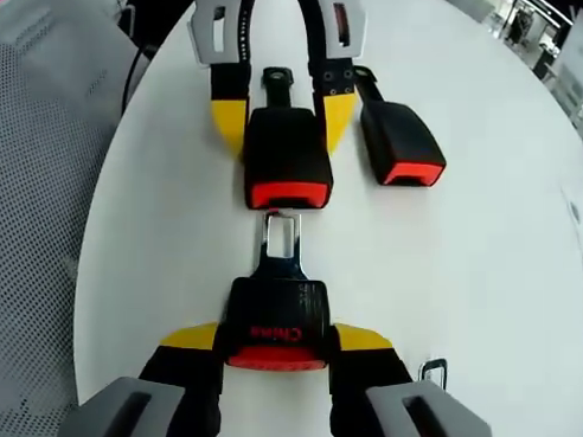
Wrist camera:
Which one is closer up, the surface at 449,85 or the surface at 452,130?
Answer:
the surface at 452,130
Quick one: depth of the surface at 220,191? Report lengths in cm.
Answer:
16.7 cm
Camera distance of the surface at 66,274? Report lengths in cm.
Answer:
13.7 cm
Please report the distance between the lens and the surface at 166,293. Report lengths in cm.
Answer:
13.5 cm
